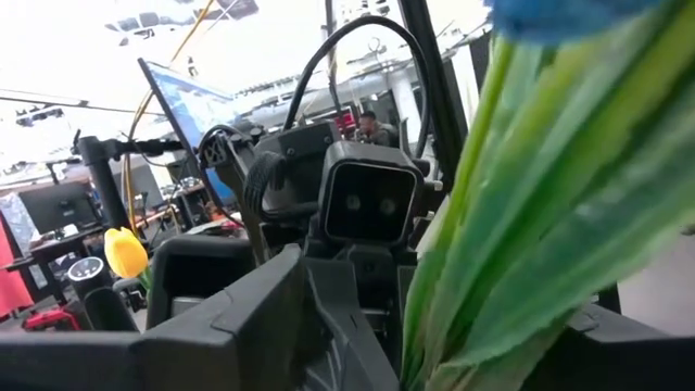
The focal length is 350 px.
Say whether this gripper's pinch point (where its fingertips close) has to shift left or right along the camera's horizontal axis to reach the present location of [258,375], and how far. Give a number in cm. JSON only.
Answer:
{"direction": "left", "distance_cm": 2.8}

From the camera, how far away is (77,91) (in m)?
3.649

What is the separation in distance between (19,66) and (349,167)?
4.307 metres

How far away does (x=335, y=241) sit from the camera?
0.183 metres

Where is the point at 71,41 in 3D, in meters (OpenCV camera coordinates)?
(-2.553, -1.433, 3.177)

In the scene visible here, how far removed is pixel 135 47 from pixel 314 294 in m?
4.325

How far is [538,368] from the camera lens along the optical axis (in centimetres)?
6.8

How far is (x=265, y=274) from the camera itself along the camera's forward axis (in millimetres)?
84

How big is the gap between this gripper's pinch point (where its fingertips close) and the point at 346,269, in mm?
43

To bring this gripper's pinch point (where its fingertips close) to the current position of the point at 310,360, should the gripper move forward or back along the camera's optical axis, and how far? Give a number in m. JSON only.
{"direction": "forward", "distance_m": 0.031}

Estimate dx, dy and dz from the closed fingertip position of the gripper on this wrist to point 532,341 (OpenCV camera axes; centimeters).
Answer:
(2.5, 0.9, -4.2)

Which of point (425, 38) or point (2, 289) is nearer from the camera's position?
point (425, 38)

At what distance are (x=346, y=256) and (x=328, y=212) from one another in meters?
0.024

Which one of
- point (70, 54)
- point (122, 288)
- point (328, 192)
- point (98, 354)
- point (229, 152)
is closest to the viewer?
point (98, 354)

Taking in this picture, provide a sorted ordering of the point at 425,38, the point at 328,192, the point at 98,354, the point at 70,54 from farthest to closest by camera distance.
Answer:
the point at 70,54
the point at 425,38
the point at 328,192
the point at 98,354

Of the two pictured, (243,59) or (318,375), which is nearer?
(318,375)

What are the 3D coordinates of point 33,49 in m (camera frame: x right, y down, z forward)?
(-2.777, -1.306, 3.048)

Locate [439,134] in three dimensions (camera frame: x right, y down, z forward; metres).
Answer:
(0.144, -0.105, 0.571)

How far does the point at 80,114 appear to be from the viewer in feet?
14.093

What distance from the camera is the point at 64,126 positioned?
4339mm

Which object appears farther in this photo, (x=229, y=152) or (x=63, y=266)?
(x=63, y=266)

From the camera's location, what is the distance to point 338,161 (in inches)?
6.72

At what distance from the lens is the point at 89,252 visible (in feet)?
12.094

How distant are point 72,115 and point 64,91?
0.885m

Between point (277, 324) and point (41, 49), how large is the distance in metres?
4.274

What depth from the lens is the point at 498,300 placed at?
65 millimetres
